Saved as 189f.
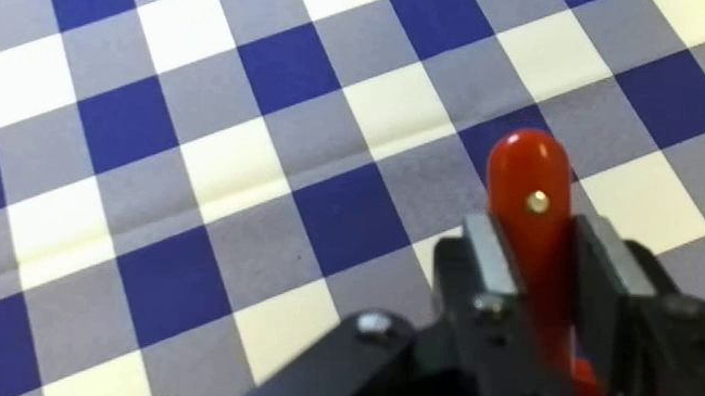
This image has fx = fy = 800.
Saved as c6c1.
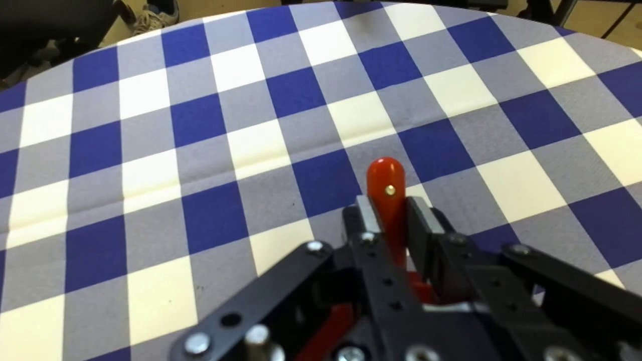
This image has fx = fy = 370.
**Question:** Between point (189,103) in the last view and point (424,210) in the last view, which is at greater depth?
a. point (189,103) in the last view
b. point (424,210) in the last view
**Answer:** a

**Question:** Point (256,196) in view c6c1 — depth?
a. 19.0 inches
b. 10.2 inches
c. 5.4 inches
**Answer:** b

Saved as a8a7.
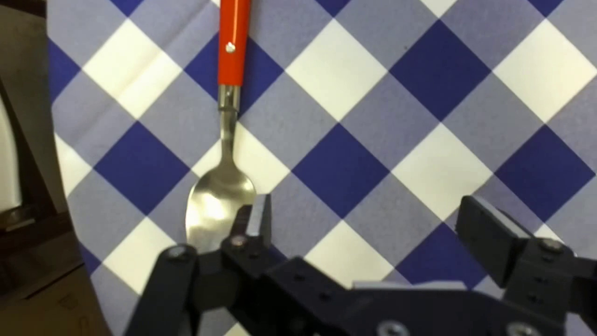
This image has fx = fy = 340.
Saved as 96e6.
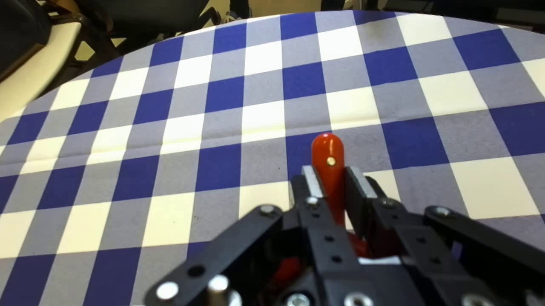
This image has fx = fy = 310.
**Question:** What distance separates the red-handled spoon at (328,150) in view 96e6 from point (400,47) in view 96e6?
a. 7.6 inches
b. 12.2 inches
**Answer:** a

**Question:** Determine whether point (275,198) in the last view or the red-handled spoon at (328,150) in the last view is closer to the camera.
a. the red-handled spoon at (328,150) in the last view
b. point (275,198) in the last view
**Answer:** a

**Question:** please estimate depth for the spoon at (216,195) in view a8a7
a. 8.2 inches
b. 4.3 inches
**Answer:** a

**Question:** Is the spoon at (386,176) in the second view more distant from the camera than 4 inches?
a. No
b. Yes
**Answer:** b

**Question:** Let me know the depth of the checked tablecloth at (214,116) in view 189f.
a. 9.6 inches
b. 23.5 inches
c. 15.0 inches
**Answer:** c

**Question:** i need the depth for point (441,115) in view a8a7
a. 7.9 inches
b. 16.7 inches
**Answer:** a

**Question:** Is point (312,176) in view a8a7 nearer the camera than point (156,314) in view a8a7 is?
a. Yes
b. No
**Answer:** b

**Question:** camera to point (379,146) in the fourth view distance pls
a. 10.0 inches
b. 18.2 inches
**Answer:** a

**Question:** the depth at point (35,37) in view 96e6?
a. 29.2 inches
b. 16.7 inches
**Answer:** a

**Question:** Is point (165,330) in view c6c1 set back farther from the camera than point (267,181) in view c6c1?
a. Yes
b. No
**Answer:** b

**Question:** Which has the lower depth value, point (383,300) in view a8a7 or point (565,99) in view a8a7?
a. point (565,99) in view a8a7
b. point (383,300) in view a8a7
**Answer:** b

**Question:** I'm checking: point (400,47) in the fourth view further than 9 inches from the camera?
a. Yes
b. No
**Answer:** a

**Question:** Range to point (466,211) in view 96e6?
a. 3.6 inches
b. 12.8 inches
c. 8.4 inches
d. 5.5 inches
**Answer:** c

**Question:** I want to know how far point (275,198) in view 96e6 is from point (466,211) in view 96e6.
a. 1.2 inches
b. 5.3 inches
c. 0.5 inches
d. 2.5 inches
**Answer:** b

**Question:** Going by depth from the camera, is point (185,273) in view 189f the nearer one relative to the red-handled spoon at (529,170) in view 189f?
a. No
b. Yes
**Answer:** a

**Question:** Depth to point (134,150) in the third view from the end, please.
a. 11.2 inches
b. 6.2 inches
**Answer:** a

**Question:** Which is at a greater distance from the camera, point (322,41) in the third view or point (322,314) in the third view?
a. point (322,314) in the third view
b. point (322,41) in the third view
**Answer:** b

